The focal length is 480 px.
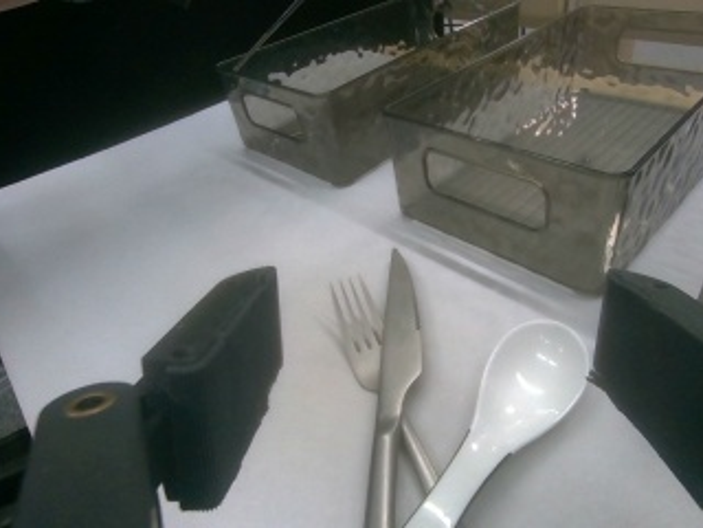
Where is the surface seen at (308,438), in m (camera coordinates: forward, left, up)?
(0.216, 0.019, -0.078)

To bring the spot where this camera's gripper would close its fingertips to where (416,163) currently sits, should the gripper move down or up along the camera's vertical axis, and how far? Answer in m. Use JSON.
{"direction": "up", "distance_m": 0.069}

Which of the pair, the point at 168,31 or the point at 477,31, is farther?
the point at 168,31

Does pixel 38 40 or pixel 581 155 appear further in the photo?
pixel 38 40

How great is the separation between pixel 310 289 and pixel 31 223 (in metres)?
0.279

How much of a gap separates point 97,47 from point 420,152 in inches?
30.36

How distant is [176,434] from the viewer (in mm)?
69

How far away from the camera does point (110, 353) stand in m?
0.284

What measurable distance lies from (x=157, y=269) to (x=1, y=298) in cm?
10.7

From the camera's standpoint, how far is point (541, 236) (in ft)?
0.807

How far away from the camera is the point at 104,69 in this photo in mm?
845

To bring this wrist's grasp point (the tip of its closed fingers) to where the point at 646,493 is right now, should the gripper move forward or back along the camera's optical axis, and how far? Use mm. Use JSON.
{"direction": "forward", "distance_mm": 58}

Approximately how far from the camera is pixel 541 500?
17.5 cm

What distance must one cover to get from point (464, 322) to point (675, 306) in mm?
177

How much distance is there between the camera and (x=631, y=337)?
8.4 cm

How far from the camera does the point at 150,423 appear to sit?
0.219ft

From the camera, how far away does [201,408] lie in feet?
0.222

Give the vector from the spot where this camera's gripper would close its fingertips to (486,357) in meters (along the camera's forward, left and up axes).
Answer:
(0.121, -0.048, -0.040)

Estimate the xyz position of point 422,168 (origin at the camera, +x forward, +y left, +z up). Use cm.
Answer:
(29.1, -4.4, 5.9)

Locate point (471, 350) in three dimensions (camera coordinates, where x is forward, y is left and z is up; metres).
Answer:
(0.236, -0.061, -0.044)

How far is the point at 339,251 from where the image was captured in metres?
0.320

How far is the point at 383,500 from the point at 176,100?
0.915m

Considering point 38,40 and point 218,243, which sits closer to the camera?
point 218,243

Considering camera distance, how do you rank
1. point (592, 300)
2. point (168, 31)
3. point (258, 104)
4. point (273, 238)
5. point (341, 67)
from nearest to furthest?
1. point (592, 300)
2. point (273, 238)
3. point (258, 104)
4. point (341, 67)
5. point (168, 31)

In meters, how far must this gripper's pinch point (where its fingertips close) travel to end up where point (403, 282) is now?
0.156

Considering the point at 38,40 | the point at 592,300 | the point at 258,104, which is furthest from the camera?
the point at 38,40

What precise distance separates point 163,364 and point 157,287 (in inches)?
10.89
